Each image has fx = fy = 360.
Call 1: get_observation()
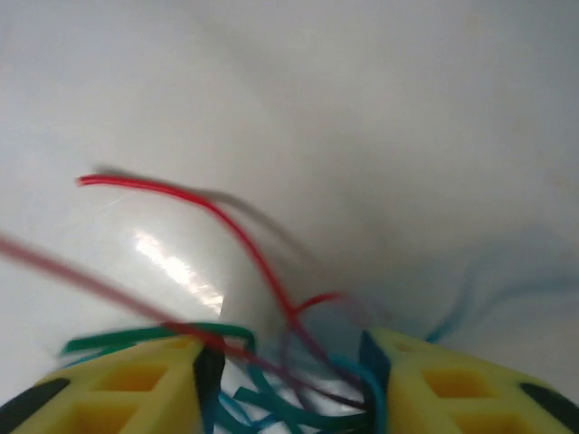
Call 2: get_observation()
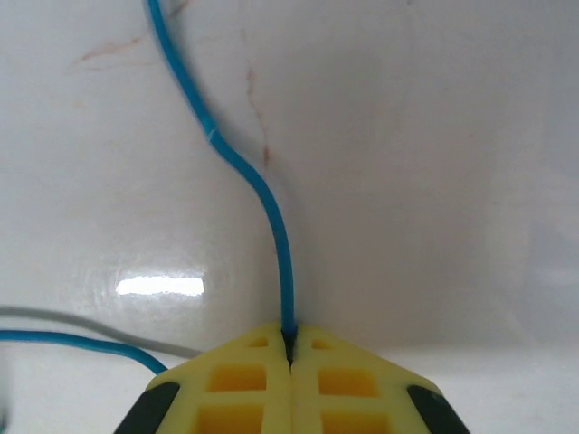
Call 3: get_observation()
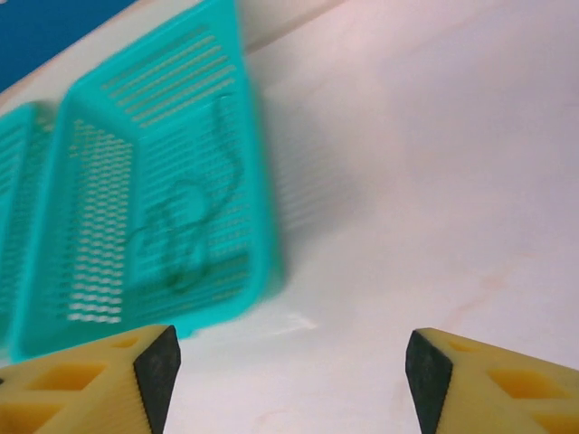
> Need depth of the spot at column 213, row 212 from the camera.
400 mm
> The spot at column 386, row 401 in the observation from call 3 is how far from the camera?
261 mm
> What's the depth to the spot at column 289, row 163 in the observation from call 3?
383 mm
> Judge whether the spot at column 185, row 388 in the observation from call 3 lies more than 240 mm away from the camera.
yep
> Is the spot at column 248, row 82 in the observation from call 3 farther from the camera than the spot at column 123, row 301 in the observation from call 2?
yep
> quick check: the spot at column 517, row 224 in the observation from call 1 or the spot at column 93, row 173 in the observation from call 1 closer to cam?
the spot at column 517, row 224 in the observation from call 1
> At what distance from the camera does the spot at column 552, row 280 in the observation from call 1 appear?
91 mm
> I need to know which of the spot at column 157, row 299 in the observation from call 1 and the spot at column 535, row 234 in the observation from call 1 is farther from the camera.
the spot at column 157, row 299 in the observation from call 1
